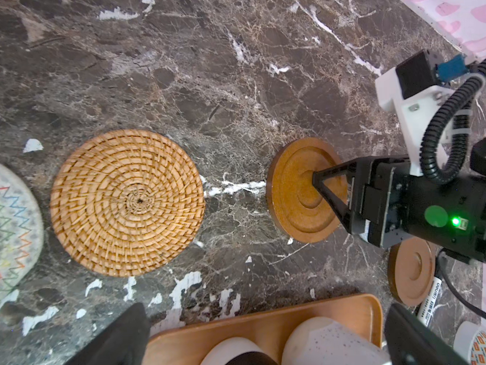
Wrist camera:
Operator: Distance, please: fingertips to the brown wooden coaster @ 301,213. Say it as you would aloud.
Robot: Eighteen centimetres
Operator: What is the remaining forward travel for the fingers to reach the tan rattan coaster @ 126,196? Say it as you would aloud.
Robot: Ten centimetres
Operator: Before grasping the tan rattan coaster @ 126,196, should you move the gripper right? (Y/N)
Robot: N
